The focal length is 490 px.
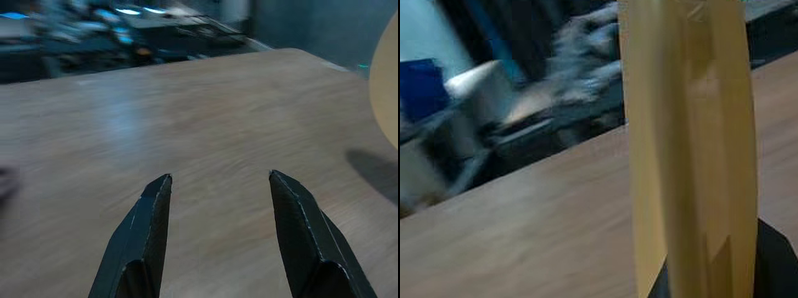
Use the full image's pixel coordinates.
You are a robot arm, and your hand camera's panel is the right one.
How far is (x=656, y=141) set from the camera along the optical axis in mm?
67

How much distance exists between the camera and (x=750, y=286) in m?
0.072

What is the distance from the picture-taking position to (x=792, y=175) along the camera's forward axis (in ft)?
0.998

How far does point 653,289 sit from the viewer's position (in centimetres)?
7.5

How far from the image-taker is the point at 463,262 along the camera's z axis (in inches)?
16.79

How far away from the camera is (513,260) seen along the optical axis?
387mm

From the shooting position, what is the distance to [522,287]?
13.63 inches

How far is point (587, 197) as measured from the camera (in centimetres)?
43.1
